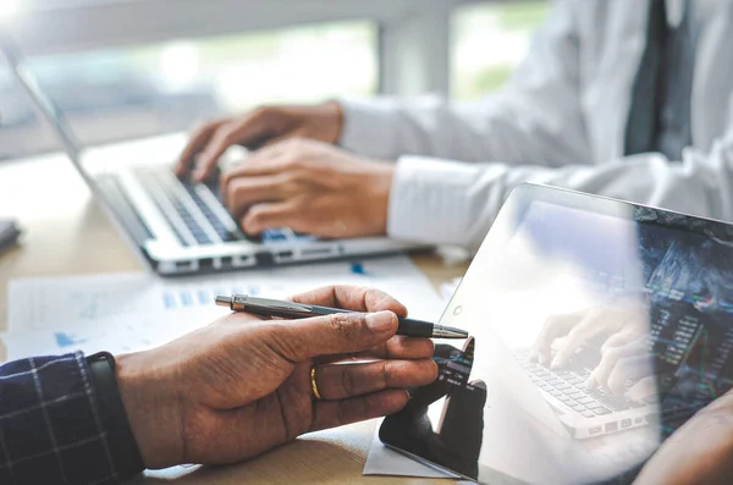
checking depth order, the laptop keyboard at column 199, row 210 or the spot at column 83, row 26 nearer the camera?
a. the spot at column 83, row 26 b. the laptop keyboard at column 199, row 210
b. the laptop keyboard at column 199, row 210
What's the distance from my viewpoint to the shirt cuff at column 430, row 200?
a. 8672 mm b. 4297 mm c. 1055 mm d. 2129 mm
c. 1055 mm
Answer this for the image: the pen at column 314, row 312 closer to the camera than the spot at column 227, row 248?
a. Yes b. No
a. Yes
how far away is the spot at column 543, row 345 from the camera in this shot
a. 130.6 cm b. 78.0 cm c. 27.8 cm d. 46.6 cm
b. 78.0 cm
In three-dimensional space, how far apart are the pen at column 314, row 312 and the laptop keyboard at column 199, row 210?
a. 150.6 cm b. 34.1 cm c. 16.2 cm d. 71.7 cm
b. 34.1 cm
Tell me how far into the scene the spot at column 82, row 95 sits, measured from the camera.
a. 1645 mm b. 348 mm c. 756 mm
a. 1645 mm
